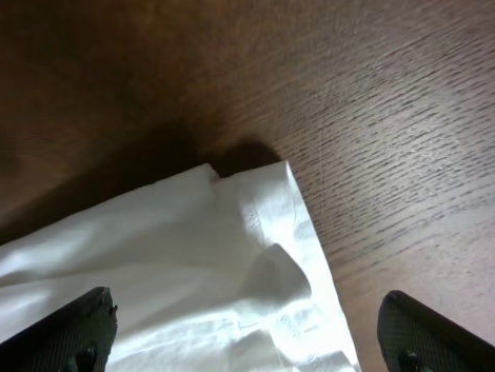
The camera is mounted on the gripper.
<question>Quick check: fingertips to the white fabric at pixel <199, 246>, along the approach axis, how far?</question>
<answer>Approx. 0.045 m.</answer>
<question>I need to center on the white fabric at pixel <199, 246>. Shift left or right?</question>
<answer>I'd say left.</answer>
